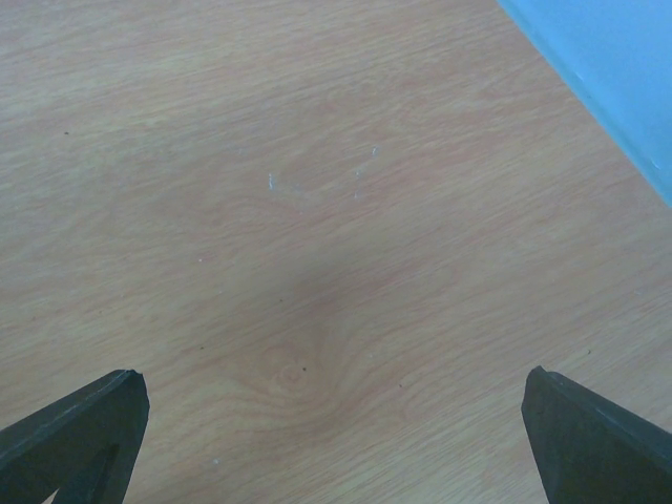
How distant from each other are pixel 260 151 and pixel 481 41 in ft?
0.598

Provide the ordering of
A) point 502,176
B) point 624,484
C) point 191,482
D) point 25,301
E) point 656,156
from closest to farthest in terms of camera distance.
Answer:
point 624,484
point 191,482
point 25,301
point 502,176
point 656,156

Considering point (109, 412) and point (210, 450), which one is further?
point (210, 450)

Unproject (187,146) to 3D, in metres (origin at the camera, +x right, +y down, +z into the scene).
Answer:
(-0.090, -0.063, 0.253)

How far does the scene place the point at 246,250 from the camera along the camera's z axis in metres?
0.228

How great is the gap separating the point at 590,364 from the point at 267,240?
0.601 ft

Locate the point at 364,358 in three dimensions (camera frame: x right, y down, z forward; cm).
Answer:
(1.6, 5.5, 20.9)

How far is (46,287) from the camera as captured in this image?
0.216 meters

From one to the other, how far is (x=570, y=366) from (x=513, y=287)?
0.049 meters

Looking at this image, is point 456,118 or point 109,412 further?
point 456,118

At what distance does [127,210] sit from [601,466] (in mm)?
240

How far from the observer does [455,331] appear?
0.709 feet

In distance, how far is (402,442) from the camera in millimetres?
195

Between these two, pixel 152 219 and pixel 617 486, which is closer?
pixel 617 486

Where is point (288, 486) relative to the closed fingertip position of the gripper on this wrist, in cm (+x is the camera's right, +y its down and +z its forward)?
(-2.1, 7.4, 9.1)

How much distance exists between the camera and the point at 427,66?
0.936ft

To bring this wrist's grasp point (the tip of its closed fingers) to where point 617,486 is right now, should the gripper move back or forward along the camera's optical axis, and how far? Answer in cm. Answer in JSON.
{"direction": "back", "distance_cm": 3.0}

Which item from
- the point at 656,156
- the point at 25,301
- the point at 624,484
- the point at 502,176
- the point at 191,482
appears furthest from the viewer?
the point at 656,156

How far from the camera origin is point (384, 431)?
0.196m

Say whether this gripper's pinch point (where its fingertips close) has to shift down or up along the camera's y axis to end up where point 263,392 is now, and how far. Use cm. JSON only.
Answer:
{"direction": "down", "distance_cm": 3.6}

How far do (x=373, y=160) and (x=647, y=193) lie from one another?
0.172 meters

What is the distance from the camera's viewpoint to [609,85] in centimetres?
30.0

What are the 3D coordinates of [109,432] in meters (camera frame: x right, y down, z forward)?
(-0.044, 0.036, 0.081)

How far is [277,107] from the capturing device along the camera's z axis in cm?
26.6

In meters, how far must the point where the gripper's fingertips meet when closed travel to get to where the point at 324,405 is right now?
0.113

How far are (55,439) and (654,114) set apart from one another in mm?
369

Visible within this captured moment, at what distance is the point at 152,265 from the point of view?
0.732ft
